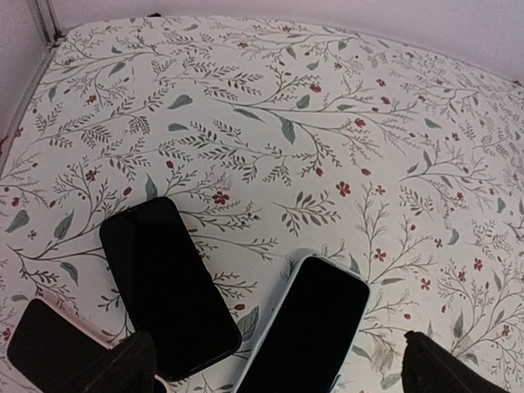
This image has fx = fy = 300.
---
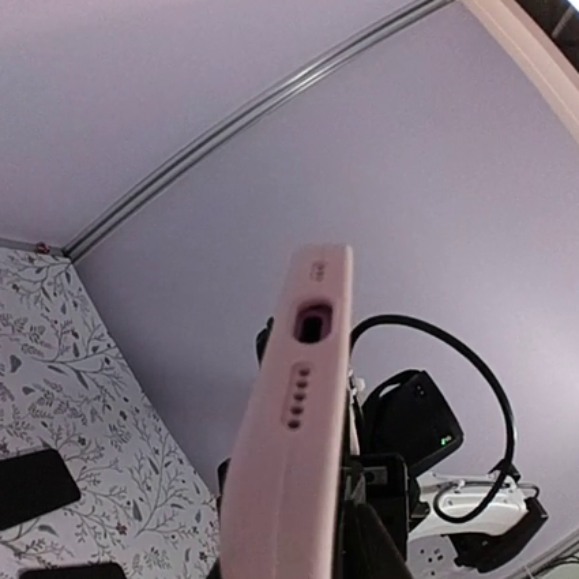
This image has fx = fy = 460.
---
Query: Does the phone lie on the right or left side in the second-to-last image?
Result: left
